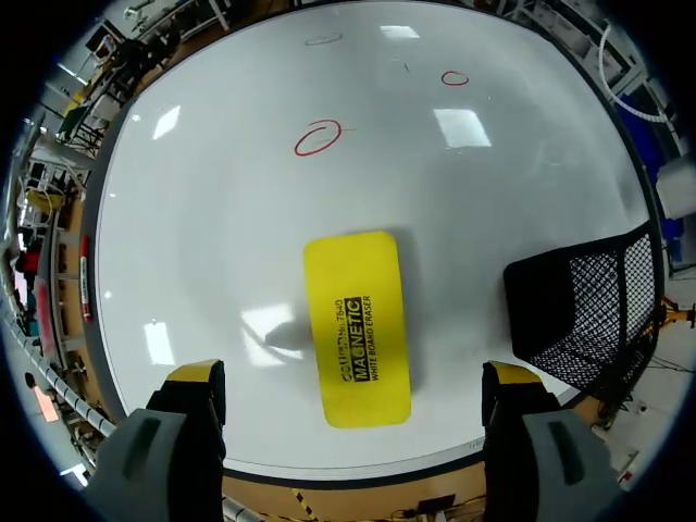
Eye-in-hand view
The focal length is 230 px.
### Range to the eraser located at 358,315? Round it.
11 cm

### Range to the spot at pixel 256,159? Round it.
15 cm

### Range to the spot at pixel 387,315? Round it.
11 cm

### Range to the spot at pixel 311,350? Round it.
14 cm

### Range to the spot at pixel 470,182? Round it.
14 cm

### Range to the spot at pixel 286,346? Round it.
14 cm

